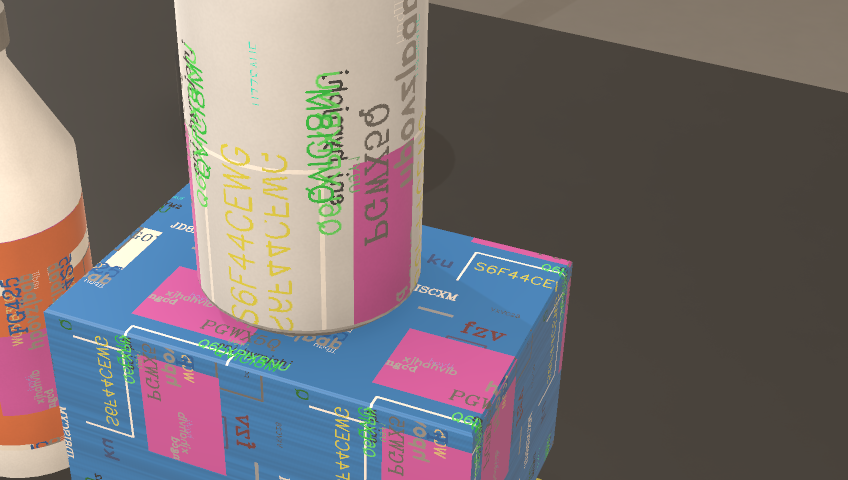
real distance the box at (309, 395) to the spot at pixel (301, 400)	0.4 cm
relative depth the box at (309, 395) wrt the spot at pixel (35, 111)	-12.6 cm
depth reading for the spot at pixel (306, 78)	31.5 cm
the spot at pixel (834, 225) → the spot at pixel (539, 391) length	37.1 cm
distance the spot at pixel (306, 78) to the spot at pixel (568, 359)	32.1 cm
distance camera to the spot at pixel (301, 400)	34.8 cm
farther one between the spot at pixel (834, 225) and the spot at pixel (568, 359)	The spot at pixel (834, 225)
